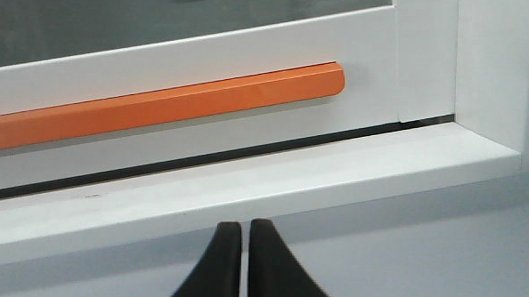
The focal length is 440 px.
Is the fingertip distance to the white ledge @ (x=399, y=163) shorter than 650 mm? Write 1 for yes and 0 for no.
Answer: 1
Is the orange bar within a radius of 400 mm around the gripper fingertips? Write 1 for yes and 0 for no.
Answer: 1
